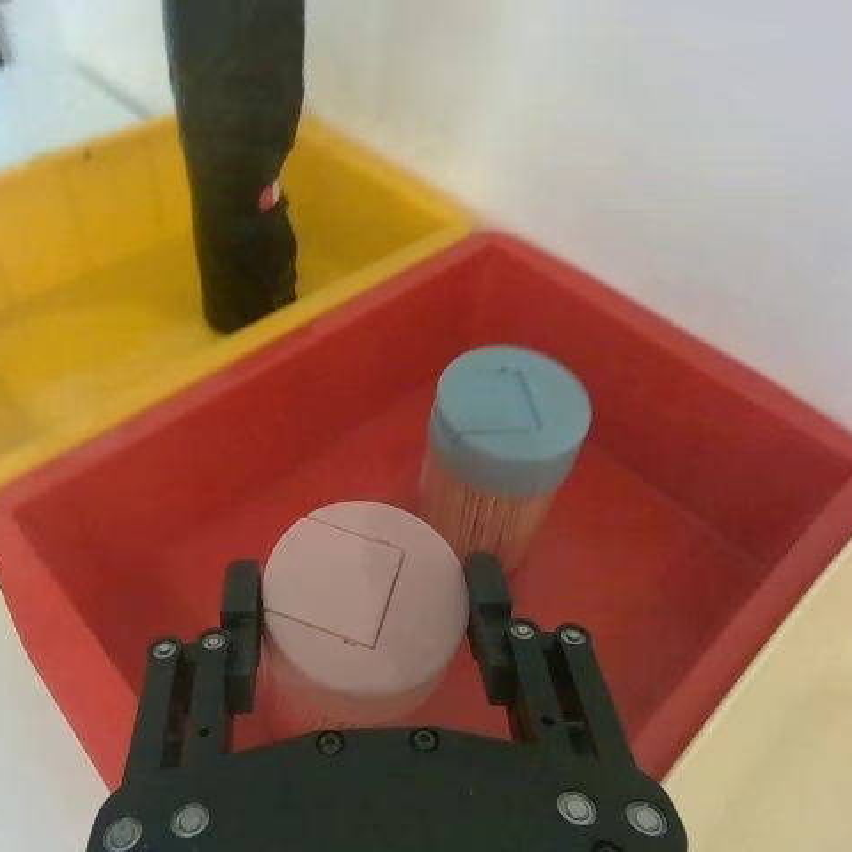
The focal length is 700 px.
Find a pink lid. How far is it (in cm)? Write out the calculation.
Location: (362, 586)
Edges: (364, 503), (364, 703)
Size in pixels = 703 − 503 = 200 px
Physical size ≈ 5.0 cm
Depth = focal length × physical size ÷ size in pixels = 700 × 5.0 ÷ 200 = 17.5 cm
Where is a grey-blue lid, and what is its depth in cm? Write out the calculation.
Location: (510, 421)
Edges: (436, 402), (582, 439)
Size in pixels = √((582 − 436)² + (439 − 402)²) = 151 px
Physical size ≈ 4.6 cm
Depth = focal length × physical size ÷ size in pixels = 700 × 4.6 ÷ 151 = 21.3 cm
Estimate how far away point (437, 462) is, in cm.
23.4
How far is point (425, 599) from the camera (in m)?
0.174
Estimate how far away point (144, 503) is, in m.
0.247
